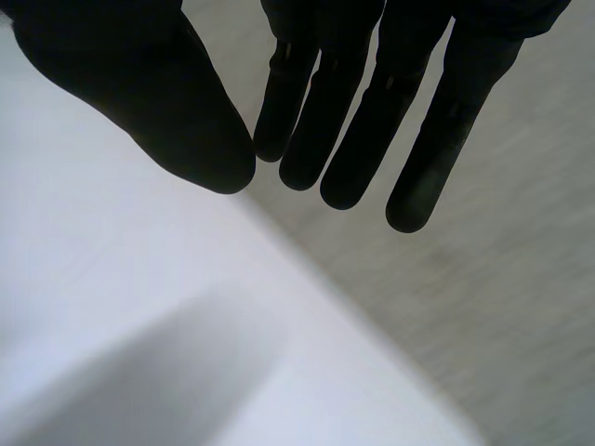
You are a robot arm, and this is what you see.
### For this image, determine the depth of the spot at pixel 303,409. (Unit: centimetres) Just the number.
36.1

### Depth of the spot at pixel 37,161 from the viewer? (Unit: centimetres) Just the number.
37.9

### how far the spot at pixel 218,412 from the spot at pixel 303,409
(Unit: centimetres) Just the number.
10.2

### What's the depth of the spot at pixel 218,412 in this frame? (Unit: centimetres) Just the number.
29.4

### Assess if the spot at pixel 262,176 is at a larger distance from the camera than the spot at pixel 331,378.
Yes.

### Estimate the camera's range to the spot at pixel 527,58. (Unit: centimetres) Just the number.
48.1

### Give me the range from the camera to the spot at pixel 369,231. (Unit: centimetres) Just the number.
57.6

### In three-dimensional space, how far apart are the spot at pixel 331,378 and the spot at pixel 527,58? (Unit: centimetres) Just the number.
48.5

